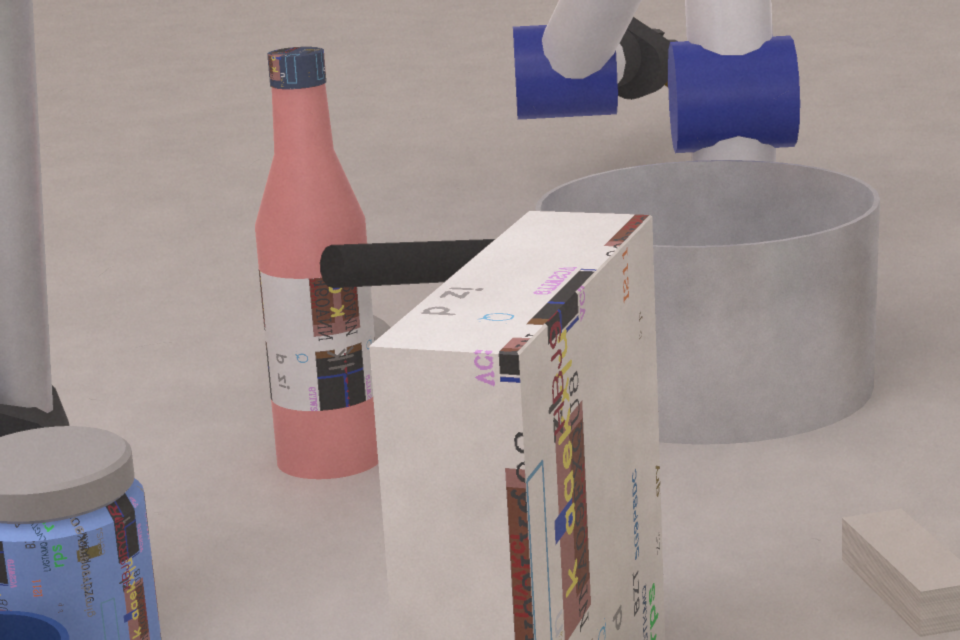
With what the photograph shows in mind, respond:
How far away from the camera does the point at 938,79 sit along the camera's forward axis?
79.48 inches

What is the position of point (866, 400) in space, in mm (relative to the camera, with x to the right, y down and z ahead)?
(225, 47, 1154)

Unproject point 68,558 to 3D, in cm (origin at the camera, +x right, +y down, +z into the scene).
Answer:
(-15.7, 9.1, 75.5)

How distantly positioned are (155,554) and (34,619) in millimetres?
266

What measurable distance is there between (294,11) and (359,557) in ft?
5.88

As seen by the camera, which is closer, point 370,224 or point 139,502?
point 139,502

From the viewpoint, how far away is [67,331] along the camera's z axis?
4.503ft

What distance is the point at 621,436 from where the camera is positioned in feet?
2.59

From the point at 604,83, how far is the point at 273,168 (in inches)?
21.23

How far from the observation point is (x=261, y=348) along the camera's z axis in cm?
131.3

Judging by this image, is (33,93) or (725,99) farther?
(725,99)

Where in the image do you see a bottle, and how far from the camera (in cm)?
(296, 292), 105.7 cm

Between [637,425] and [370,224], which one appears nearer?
[637,425]

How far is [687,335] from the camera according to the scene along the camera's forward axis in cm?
108.7

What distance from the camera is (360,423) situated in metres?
1.09

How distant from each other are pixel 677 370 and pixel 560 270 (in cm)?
35.8

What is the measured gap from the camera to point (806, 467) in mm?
1067

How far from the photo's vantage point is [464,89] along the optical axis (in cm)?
210.8
